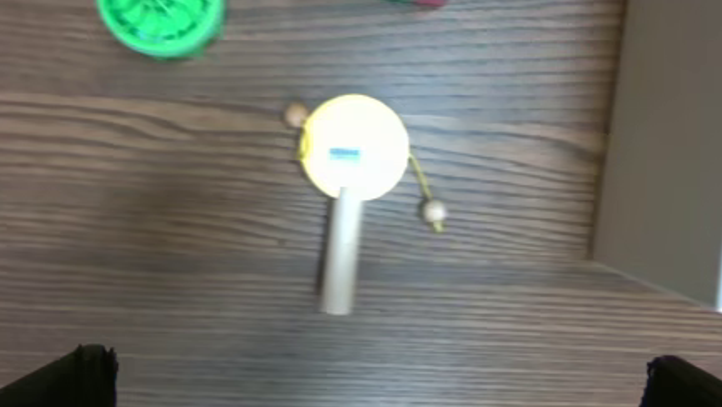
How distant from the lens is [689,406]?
81mm

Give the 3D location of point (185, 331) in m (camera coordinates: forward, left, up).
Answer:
(0.264, 0.083, -0.061)

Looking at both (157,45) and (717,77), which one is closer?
(717,77)

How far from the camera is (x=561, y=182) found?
10.80 inches

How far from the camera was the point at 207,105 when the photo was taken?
0.255 metres

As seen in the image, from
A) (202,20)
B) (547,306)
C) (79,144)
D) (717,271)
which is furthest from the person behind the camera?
(547,306)

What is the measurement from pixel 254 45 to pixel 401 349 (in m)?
0.165

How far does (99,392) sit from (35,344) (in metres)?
0.198

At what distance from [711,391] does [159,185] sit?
233 mm

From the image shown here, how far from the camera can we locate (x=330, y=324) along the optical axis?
0.886ft

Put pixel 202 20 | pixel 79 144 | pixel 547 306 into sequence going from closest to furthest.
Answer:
1. pixel 202 20
2. pixel 79 144
3. pixel 547 306

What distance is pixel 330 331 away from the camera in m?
0.270

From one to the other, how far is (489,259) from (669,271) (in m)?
0.084

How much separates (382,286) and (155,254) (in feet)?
0.358

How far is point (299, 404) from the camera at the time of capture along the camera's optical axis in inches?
10.71

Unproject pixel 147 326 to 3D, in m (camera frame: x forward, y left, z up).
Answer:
(0.262, 0.101, -0.058)

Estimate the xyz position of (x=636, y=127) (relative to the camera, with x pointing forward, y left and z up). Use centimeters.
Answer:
(24.9, -13.0, 3.6)

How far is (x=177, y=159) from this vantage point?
0.839ft

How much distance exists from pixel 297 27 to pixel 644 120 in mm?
167

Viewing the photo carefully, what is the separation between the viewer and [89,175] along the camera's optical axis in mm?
253

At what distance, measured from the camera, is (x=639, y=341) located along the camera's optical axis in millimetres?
286

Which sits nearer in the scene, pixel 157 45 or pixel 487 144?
pixel 157 45

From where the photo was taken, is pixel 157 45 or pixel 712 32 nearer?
pixel 712 32
